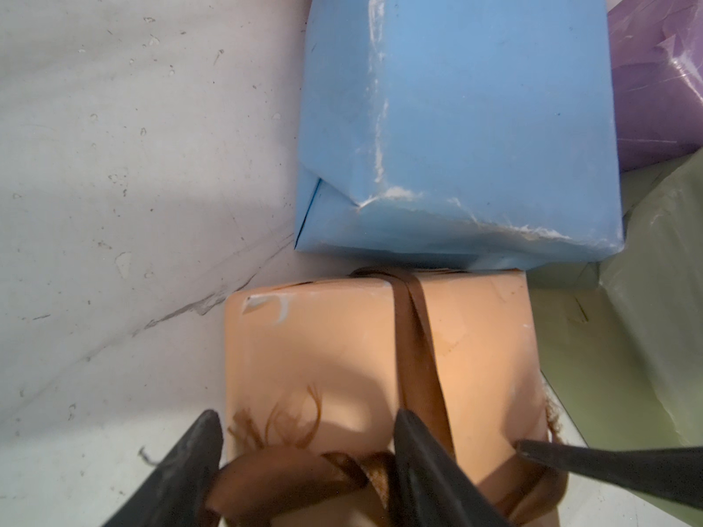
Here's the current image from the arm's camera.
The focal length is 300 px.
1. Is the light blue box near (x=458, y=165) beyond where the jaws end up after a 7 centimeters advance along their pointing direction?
no
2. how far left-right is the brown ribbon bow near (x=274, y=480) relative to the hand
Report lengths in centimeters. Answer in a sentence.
Compared with the fingertips, the brown ribbon bow near (x=274, y=480) sits off to the side by 1.0 centimeters left.
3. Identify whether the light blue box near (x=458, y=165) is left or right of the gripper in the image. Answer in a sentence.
The lateral correction needed for the light blue box near (x=458, y=165) is to the right.
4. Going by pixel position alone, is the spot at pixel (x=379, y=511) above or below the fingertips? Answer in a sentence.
The spot at pixel (x=379, y=511) appears below the fingertips in the photo.
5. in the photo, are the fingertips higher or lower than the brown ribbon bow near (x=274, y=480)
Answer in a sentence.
The fingertips are higher in the photo.
